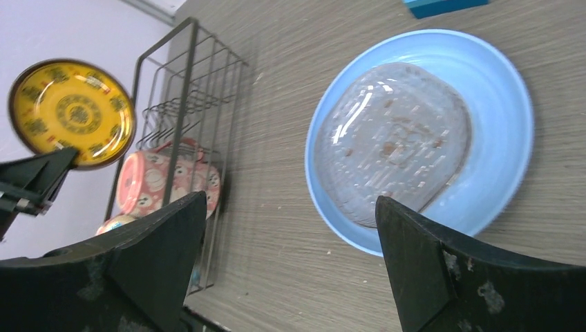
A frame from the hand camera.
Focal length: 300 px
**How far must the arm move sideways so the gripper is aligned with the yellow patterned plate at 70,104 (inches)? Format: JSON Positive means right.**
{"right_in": -11.8}

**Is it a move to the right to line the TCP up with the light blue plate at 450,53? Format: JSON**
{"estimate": true}

